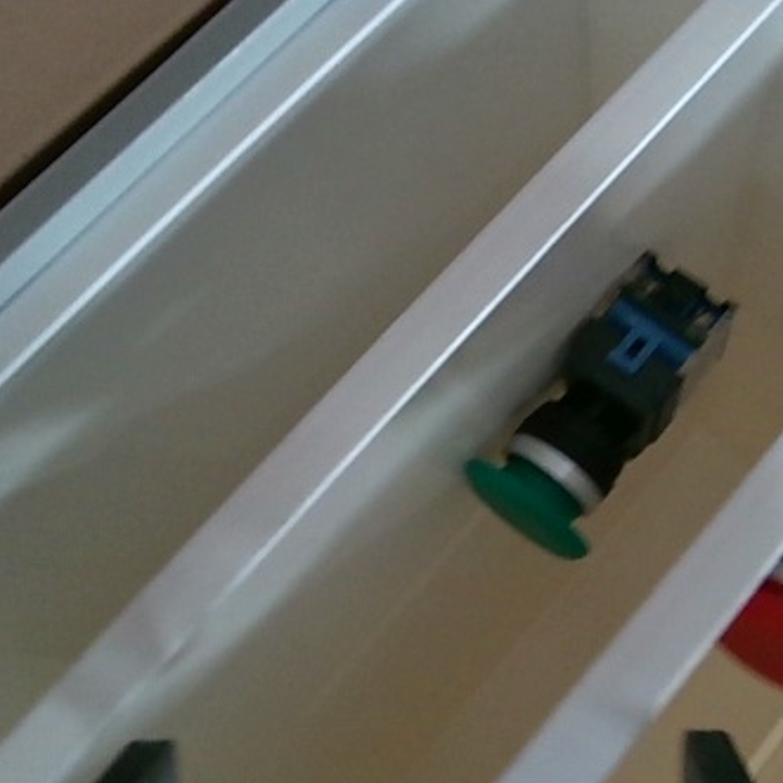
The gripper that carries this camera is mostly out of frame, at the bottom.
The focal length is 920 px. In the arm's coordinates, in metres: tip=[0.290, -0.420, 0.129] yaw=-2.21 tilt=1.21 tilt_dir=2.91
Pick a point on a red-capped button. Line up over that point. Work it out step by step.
Red-capped button: pixel (781, 635)
Where the gripper would land: (63, 390)
Error right in the picture: about 0.080 m
Error up in the picture: about -0.056 m
Picture right, in the arm's axes = (cos(yaw), sin(yaw)) = (cos(-2.21), sin(-2.21)) = (-0.597, -0.803)
Picture up, in the arm's axes = (-sin(yaw), cos(yaw)) = (0.803, -0.597)
Move = error right * picture right + error up * picture up = 0.080 * (-0.597, -0.803) + (-0.056) * (0.803, -0.597) = (-0.093, -0.031) m
Goal = tip + move = (0.290, -0.420) + (-0.093, -0.031) = (0.197, -0.451) m
Length of the move = sqrt((-0.093)^2 + (-0.031)^2) = 0.098 m
Lined up already (within 0.02 m)? 0.098 >= 0.02, so no
